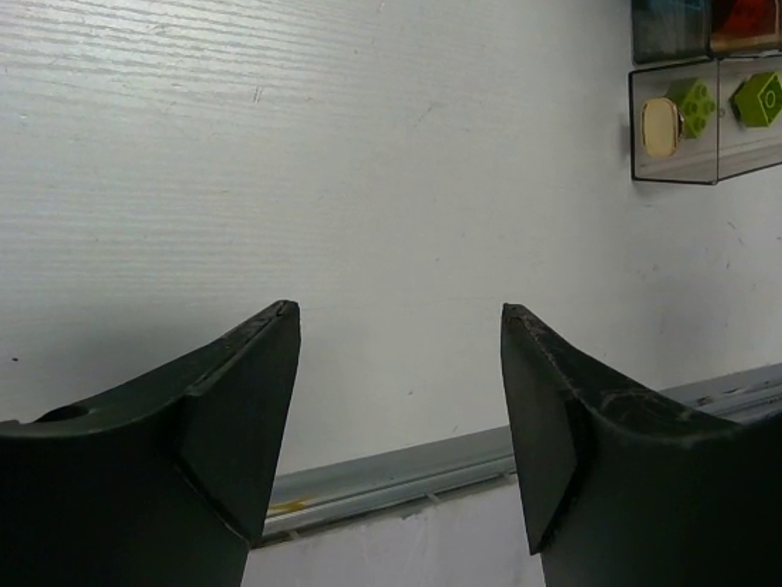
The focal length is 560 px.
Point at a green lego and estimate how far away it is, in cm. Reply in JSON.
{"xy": [760, 99], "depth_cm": 43.6}
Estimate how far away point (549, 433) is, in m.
0.09
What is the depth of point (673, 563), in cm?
5.6
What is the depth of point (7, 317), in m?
0.23
